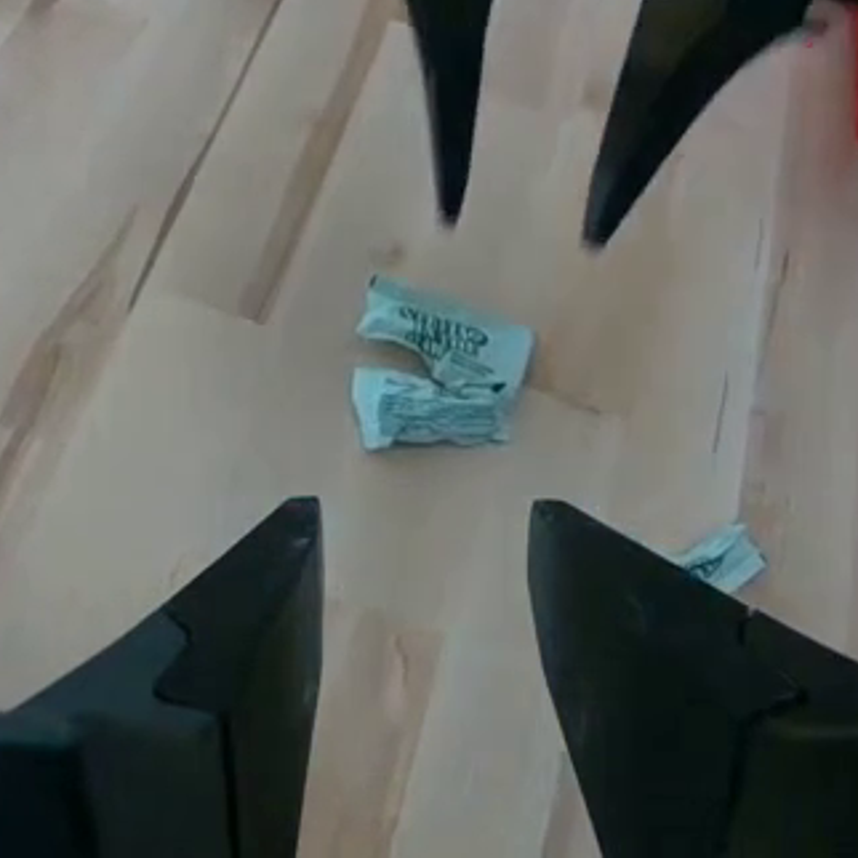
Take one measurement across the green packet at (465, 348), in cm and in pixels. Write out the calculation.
True size ≈ 6.0 cm
Edges: (366, 313), (527, 371)
Size in the image = √((527 - 366)² + (371 - 313)²) = 171 px
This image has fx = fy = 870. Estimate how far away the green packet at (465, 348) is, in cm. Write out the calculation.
Distance = focal length × true size / size in the image = 870 × 6.0 / 171 = 30.5 cm
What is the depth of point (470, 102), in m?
0.226
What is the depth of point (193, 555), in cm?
26.3
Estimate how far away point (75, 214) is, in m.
0.300
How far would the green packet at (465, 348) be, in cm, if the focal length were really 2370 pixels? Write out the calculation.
Distance = focal length × true size / size in the image = 2370 × 6.0 / 171 = 83.2 cm
